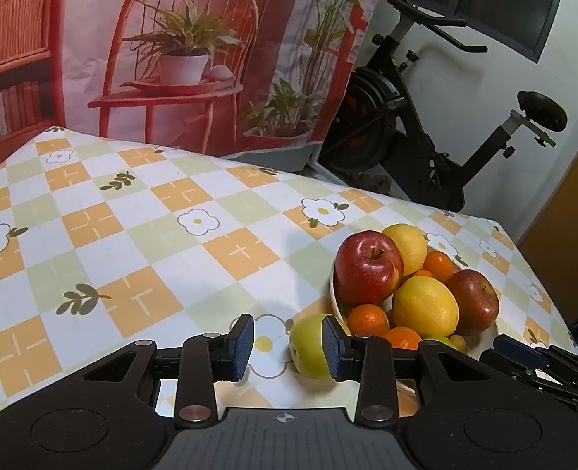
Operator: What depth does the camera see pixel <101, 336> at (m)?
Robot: around 0.188 meters
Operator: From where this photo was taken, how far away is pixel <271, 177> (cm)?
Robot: around 41.7 centimeters
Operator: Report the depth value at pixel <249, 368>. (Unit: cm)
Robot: around 20.6 centimeters
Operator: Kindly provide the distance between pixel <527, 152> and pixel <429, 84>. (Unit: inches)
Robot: around 21.6 inches
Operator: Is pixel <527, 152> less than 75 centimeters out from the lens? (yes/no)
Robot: no
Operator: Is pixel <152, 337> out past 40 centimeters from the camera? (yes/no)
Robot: no
